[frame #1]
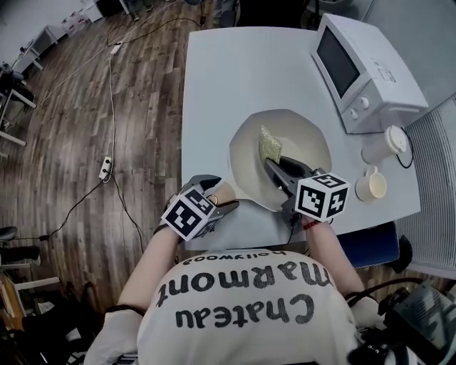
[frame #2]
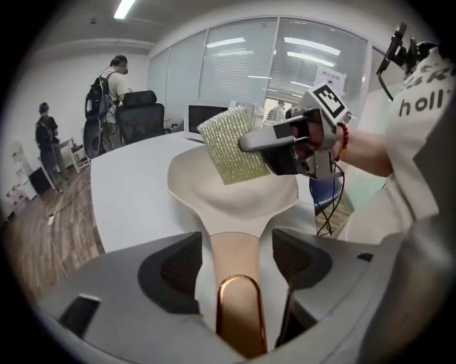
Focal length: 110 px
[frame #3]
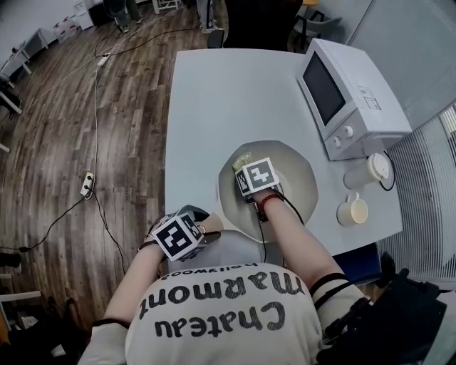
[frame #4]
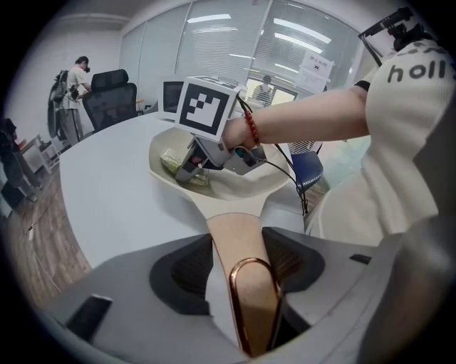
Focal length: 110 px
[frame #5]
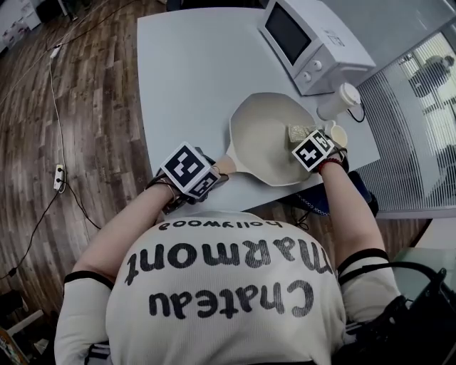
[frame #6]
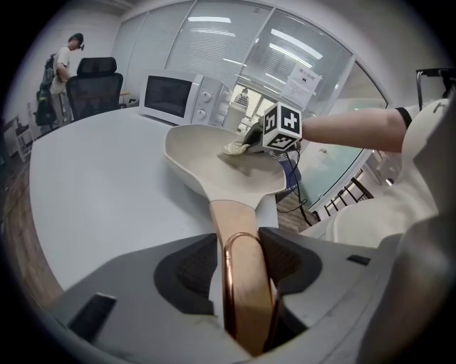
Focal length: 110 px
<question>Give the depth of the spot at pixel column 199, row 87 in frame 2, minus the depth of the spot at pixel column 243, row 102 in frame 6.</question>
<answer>27 cm</answer>
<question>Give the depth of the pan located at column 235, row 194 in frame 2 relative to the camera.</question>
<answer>30 cm</answer>
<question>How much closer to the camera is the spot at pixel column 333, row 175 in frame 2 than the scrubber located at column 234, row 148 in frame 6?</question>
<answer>20 cm</answer>
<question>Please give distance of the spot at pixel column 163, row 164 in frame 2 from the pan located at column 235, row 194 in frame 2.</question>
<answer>32 cm</answer>
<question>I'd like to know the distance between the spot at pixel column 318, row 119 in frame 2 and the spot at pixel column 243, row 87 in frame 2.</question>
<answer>152 cm</answer>
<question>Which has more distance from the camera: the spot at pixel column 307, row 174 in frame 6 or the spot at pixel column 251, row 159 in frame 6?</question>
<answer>the spot at pixel column 307, row 174 in frame 6</answer>
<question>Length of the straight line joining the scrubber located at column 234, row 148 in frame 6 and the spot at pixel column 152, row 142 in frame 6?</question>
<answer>29 cm</answer>
